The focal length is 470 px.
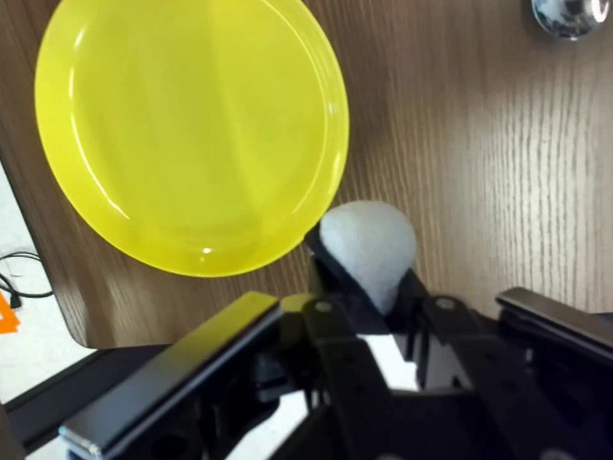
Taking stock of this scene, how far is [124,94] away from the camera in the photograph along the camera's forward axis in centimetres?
28.2

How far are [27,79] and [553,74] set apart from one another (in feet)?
1.004

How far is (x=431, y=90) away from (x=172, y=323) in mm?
234

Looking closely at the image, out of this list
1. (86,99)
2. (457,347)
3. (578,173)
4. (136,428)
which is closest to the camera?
(136,428)

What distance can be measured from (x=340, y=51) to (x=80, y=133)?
17.0 cm

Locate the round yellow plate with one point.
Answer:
(191, 128)

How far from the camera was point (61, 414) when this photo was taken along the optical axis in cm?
30.9

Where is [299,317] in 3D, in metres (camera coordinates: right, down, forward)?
(-0.002, 0.023, 0.121)

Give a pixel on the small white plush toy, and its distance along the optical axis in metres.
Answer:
[368,246], 0.147 metres

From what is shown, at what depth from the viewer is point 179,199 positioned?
11.86 inches

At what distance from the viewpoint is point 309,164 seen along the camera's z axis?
28.0 cm

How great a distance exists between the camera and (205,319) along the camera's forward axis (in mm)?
333

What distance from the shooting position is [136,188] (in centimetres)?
30.3

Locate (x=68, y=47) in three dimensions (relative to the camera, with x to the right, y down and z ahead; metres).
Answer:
(-0.141, -0.108, 0.270)

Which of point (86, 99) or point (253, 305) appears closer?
point (253, 305)

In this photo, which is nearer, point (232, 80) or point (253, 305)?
point (253, 305)

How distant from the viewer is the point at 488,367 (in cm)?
9.8

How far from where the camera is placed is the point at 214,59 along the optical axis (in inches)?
10.50

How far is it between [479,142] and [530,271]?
8.5cm
